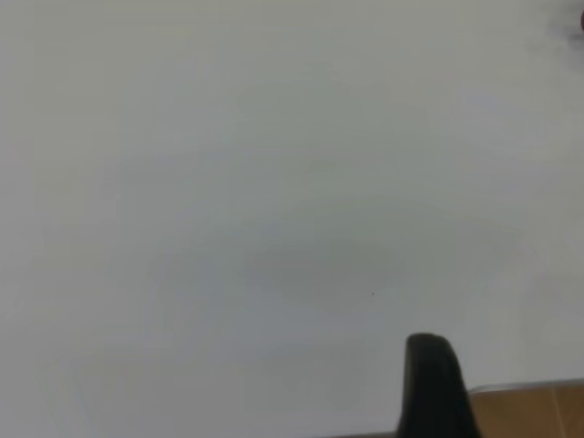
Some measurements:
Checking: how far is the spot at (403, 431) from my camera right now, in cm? Roughly 9.6 centimetres.
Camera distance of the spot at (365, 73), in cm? 57.3 centimetres, roughly.
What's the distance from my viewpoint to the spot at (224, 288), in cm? Roughly 49.9 centimetres from the viewpoint.
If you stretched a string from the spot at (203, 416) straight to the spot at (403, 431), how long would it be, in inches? Roughly 15.3 inches in a straight line.
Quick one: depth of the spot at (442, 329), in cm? I'd say 47.5 centimetres.
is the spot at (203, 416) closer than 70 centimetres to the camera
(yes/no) yes
